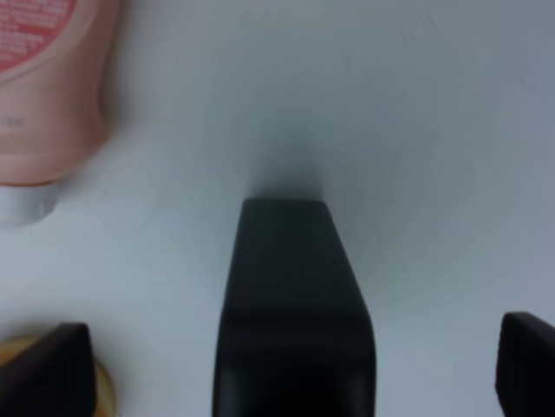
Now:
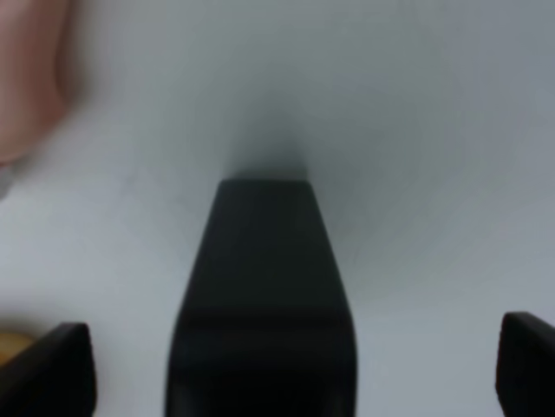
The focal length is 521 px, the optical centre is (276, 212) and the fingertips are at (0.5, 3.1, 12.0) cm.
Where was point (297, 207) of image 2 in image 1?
[314, 223]
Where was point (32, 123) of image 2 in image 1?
[78, 145]
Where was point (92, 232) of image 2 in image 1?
[126, 247]
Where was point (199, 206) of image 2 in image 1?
[225, 223]
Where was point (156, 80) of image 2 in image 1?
[188, 109]
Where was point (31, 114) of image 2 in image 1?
[81, 137]
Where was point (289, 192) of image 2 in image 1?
[306, 210]
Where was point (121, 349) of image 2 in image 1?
[148, 357]
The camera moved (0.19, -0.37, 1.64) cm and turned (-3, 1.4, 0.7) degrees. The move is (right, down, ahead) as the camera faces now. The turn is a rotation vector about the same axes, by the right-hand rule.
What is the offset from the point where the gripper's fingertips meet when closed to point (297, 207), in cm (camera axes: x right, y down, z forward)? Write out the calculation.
In image 1: (314, 223)
Lens distortion: small, but the shift is too small to rely on once the turn is undone
Estimated depth: about 15.5 cm
Right of the camera = (x - centre x) * depth / focal length = (297 - 276) * 15.5 / 521 = 0.6 cm
Down from the camera = (y - centre y) * depth / focal length = (207 - 212) * 15.5 / 521 = -0.1 cm
Offset = (right, down, depth) - fingertips = (0.6, -0.1, 15.5) - (0.5, 3.1, 12.0) = (0.1, -3.2, 3.5) cm
Between the fingers? no
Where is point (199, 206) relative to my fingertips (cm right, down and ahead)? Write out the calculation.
In image 1: (225, 223)
Lens distortion: small, but the shift is too small to rely on once the turn is undone
Estimated depth: about 18.7 cm
Right of the camera = (x - centre x) * depth / focal length = (199 - 276) * 18.7 / 521 = -2.8 cm
Down from the camera = (y - centre y) * depth / focal length = (206 - 212) * 18.7 / 521 = -0.2 cm
Offset = (right, down, depth) - fingertips = (-2.8, -0.2, 18.7) - (0.5, 3.1, 12.0) = (-3.3, -3.3, 6.7) cm
Between the fingers? no
